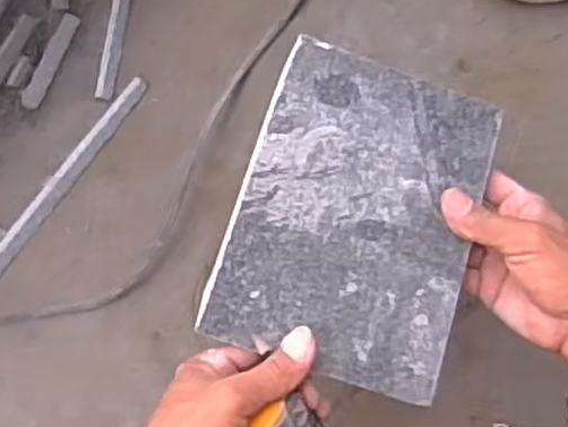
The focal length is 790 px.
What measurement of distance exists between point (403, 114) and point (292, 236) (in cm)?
12.2

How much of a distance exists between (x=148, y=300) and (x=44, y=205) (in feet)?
0.407

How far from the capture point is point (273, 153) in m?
0.548

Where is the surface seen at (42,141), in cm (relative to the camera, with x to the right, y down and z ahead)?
(-21.7, -6.5, 70.1)

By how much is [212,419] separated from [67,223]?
0.296 meters

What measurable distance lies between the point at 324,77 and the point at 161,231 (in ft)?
0.694

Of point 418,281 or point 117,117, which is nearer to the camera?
point 418,281

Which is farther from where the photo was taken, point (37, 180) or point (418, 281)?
point (37, 180)

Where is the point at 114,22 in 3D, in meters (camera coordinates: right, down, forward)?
(-0.154, -0.174, 0.708)

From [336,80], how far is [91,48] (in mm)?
263

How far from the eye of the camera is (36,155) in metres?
0.698

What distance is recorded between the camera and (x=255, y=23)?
2.335 ft

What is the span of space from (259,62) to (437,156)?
214 millimetres

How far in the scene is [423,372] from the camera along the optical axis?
1.782 feet

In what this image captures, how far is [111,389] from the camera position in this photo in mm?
694

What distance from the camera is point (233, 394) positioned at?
1.556ft

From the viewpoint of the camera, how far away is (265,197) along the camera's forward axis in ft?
1.773

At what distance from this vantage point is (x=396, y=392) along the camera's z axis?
0.536 m

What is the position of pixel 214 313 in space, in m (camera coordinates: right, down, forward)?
(-0.046, 0.065, 0.521)

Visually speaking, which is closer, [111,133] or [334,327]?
[334,327]

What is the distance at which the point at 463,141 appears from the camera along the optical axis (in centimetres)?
57.9
